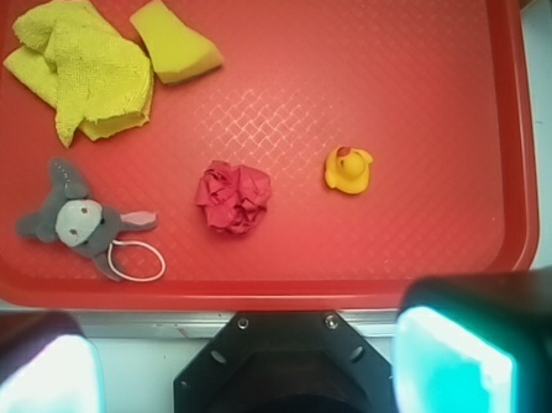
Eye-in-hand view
how wide is the crumpled mustard-yellow terry cloth seen at (x=82, y=73), more than 0.05 metres? Return a boolean. -> True
Depth estimate for the firm yellow sponge block seen at (x=177, y=43), please. (in m) A rough figure will do. Leave out the unit. -> 0.27
Tell me the distance from the viewpoint to the red plastic tray seen at (x=419, y=41). (in m) A rough figure will do. Leave out the unit. -> 0.30
From where this photo was taken, how far away is the crumpled mustard-yellow terry cloth seen at (x=82, y=73), in m? A rough figure will do. Leave out the unit. -> 0.27
